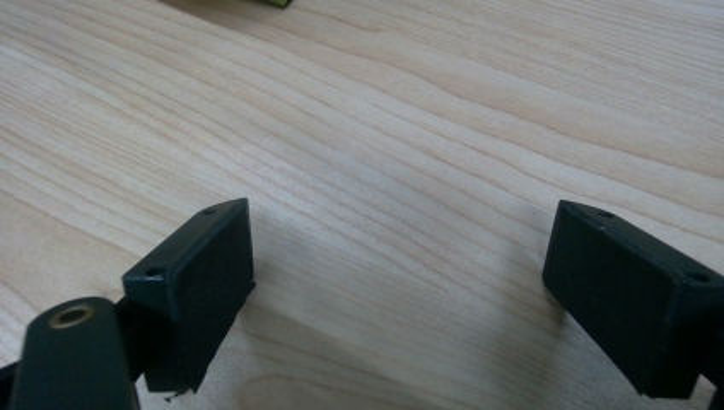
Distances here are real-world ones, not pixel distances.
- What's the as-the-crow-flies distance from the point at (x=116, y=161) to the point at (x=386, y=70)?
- As the crow flies, the point at (x=116, y=161) to the point at (x=386, y=70) is 9.7 centimetres.
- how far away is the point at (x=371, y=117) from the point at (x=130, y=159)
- Between the point at (x=130, y=159) and the point at (x=371, y=117), the distance is 8.0 centimetres.
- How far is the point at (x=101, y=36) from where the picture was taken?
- From where the picture was taken, the point at (x=101, y=36) is about 14.8 centimetres away.
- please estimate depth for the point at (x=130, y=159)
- The depth of the point at (x=130, y=159) is 12.0 centimetres.
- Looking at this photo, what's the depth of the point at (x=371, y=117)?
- The z-distance from the camera to the point at (x=371, y=117) is 12.7 centimetres.
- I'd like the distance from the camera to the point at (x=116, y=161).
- In camera coordinates, the point at (x=116, y=161) has a depth of 11.9 centimetres.
